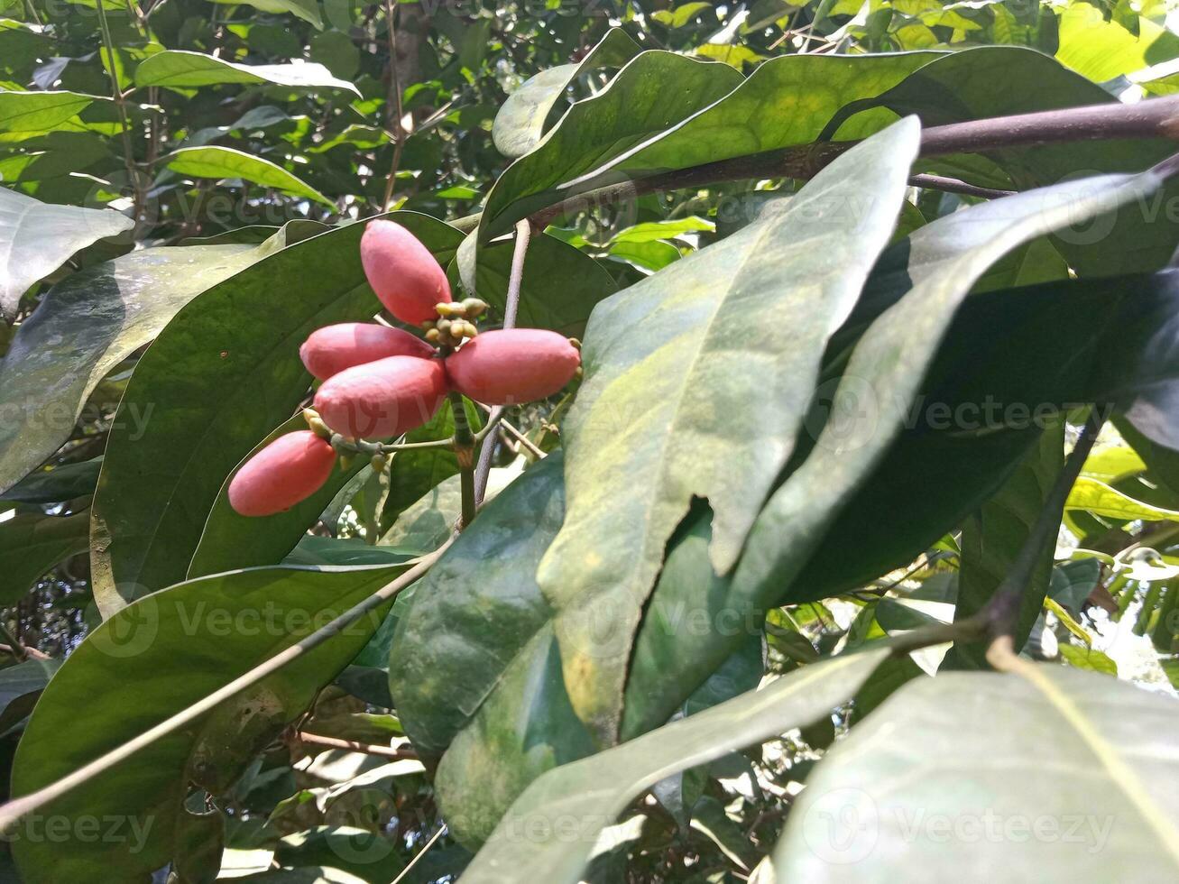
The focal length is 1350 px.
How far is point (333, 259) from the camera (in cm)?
27.8
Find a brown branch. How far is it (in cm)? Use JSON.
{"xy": [355, 746], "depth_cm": 39.3}
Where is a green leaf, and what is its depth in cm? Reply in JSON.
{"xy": [704, 403], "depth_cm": 18.3}
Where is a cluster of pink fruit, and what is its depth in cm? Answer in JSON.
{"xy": [399, 372], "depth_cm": 22.6}
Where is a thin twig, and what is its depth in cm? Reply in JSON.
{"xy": [508, 324], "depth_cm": 25.0}
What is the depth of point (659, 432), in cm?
18.5
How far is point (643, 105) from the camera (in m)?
0.27
